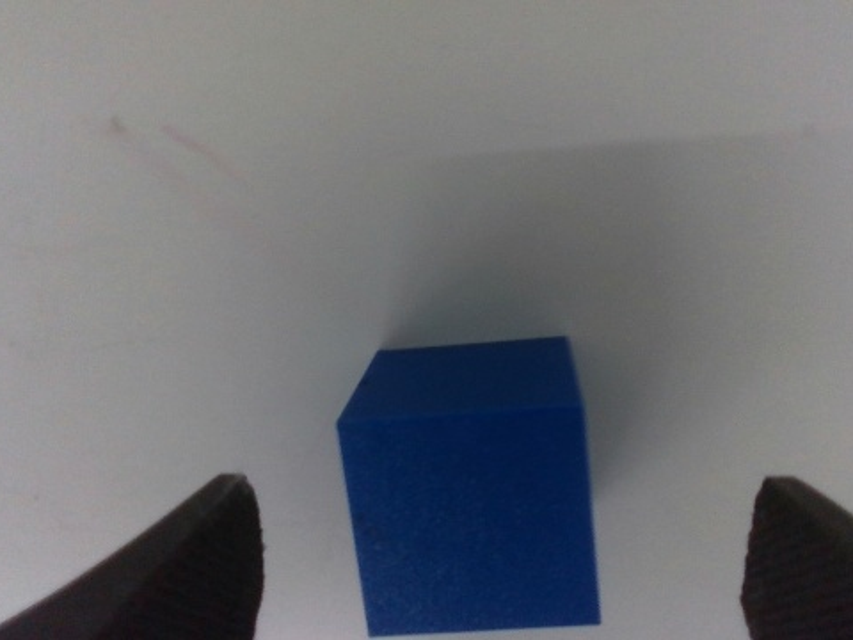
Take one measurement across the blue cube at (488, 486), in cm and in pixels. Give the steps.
True size ≈ 4.8 cm
Endpoints: (349, 498), (588, 479)
Size in the image = √((588 − 349)² + (498 − 479)²) = 240 px
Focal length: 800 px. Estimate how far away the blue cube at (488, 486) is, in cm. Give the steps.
Depth = focal length × true size / size in the image = 800 × 4.8 / 240 = 16.0 cm
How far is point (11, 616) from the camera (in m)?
0.233
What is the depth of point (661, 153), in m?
0.190
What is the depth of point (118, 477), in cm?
22.0
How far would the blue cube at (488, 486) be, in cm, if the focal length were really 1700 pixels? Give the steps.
Depth = focal length × true size / size in the image = 1700 × 4.8 / 240 = 34.0 cm
